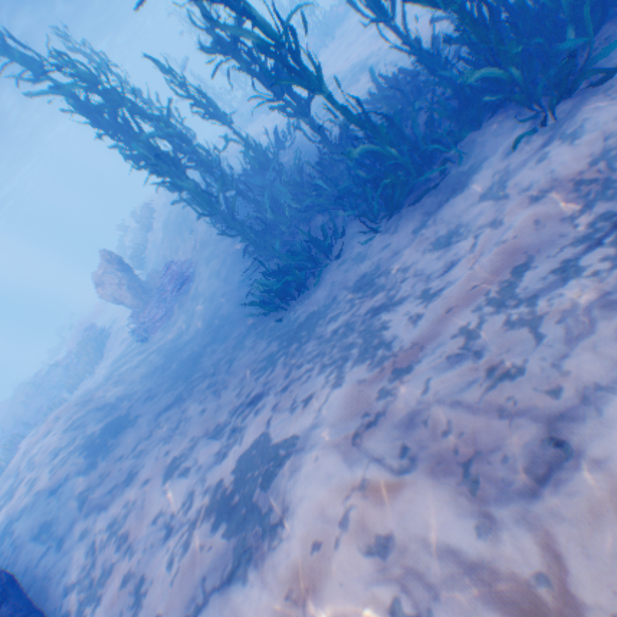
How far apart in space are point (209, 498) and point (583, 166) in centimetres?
542

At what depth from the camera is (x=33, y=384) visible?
2363 centimetres

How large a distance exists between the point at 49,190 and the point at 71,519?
79.9 m

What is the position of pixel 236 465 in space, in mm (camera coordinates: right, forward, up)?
(-784, 5059, -1661)

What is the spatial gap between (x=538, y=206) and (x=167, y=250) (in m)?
13.7

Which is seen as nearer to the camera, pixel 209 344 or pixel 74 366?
pixel 209 344

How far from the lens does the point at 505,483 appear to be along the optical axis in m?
3.03

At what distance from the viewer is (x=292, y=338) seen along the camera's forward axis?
7.07 m

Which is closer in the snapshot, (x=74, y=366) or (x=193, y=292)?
(x=193, y=292)

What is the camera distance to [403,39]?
7.54m

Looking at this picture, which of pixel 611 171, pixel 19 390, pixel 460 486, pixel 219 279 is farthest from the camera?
pixel 19 390

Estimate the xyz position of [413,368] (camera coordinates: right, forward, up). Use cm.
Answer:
(93, 420, -52)

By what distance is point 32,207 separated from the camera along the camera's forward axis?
6977 centimetres

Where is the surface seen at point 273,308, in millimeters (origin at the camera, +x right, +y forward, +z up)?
(-646, 8410, 30)

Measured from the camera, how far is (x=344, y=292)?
23.5ft

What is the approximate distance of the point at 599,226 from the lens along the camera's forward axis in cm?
430

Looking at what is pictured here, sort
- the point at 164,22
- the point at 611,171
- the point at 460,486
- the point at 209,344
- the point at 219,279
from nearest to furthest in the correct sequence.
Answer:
the point at 460,486, the point at 611,171, the point at 209,344, the point at 219,279, the point at 164,22

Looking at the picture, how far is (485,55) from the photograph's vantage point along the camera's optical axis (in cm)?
692

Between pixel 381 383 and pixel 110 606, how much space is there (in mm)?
4105

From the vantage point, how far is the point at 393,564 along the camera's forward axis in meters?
3.16

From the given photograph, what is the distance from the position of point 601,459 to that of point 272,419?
10.6 feet

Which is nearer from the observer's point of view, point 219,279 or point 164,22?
point 219,279

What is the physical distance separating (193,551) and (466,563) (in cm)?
283
